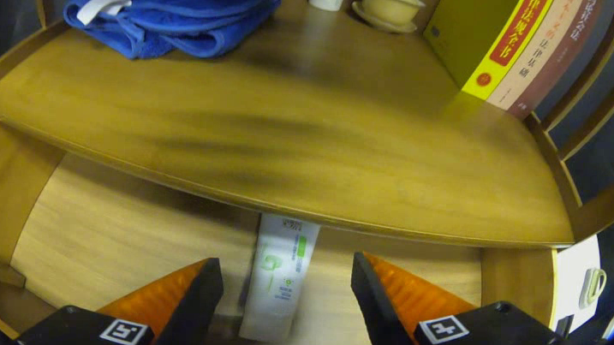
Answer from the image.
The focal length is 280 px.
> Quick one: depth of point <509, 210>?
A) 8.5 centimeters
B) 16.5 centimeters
B)
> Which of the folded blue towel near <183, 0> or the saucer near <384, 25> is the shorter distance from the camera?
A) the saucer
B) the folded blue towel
B)
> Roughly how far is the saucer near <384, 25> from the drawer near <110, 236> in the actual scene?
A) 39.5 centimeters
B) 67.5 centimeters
A)
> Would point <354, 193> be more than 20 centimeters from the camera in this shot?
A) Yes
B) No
B)
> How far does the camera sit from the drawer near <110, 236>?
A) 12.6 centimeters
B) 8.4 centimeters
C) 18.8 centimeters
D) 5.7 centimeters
C)
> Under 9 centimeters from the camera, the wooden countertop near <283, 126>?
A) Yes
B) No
B)
